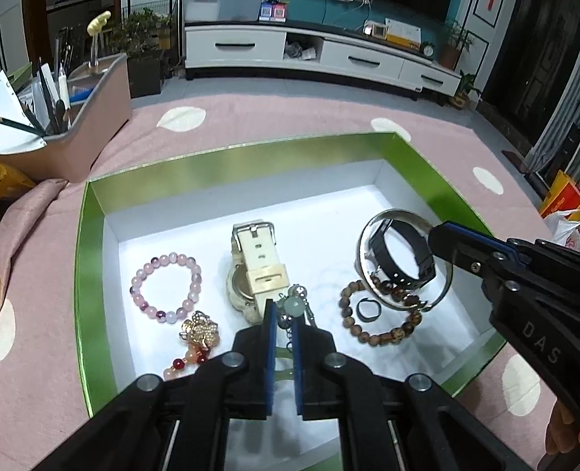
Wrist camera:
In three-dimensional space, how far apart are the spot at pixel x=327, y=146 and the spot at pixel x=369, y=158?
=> roughly 5.9 cm
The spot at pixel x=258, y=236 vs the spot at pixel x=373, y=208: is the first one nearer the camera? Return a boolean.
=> true
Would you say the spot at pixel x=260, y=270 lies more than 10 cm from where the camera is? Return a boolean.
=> true
